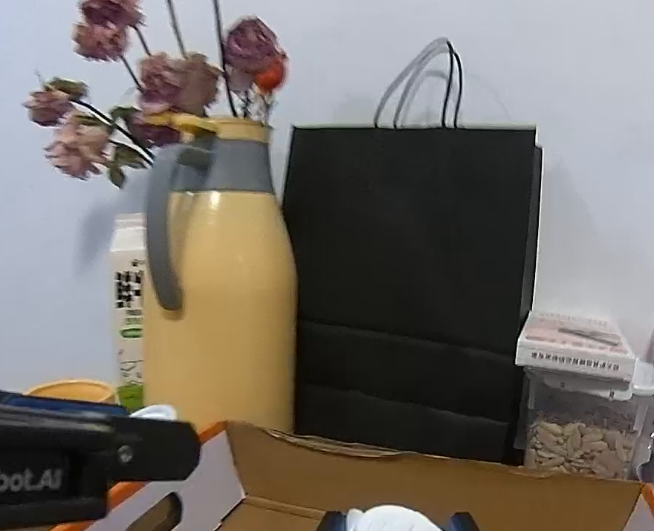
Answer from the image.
Q: Compare the depth of point (157,232) and point (618,88). Which is farther?
A: point (618,88)
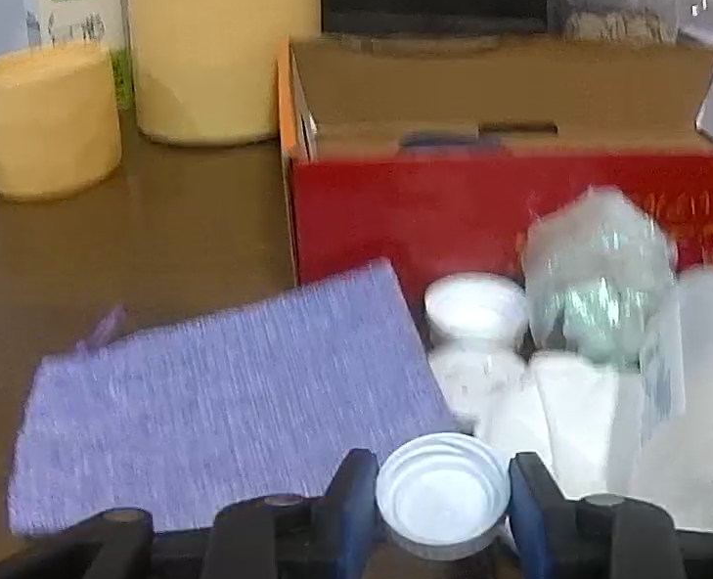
Q: Compare the depth of point (380,299) and point (161,53). Which is farther?
A: point (161,53)
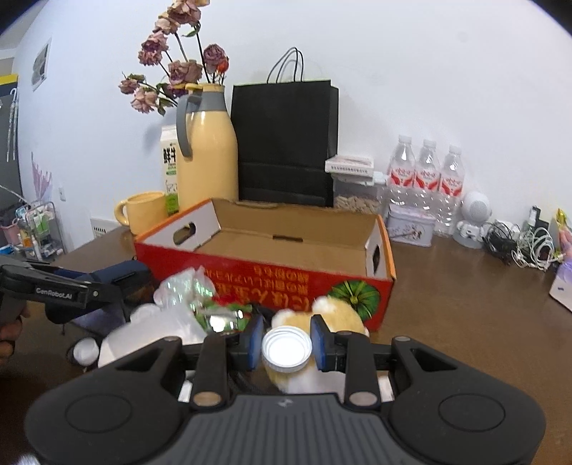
Q: Compare the depth of point (116,325) and point (235,108). Which is farther?
A: point (235,108)
